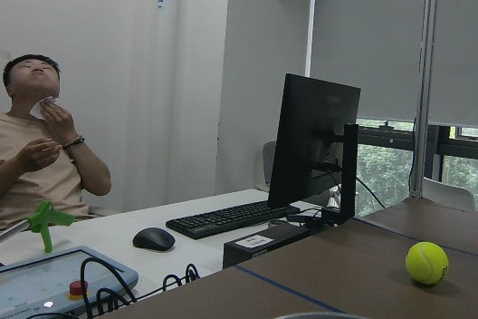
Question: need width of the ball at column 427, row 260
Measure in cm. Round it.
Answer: Looks like 7 cm.

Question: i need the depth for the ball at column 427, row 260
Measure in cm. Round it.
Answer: I'd estimate 68 cm.

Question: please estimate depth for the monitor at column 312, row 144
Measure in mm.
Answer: It's 1104 mm away.

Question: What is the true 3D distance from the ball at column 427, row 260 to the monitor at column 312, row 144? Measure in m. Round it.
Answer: Approximately 0.48 m.

